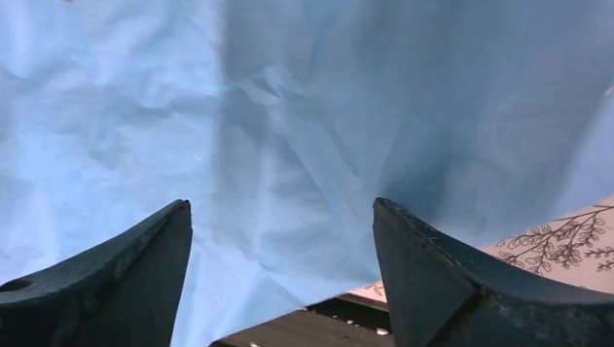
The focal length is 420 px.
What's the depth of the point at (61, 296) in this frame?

The z-distance from the camera to the point at (61, 296) is 2.6 inches.

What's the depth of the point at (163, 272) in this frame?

The z-distance from the camera to the point at (163, 272) is 4.5 inches.

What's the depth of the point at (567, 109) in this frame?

The z-distance from the camera to the point at (567, 109) is 5.7 inches.

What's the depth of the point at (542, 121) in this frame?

The z-distance from the camera to the point at (542, 121) is 5.9 inches.

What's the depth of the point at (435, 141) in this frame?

The z-distance from the camera to the point at (435, 141) is 6.4 inches.

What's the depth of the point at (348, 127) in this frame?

The z-distance from the camera to the point at (348, 127) is 6.5 inches.

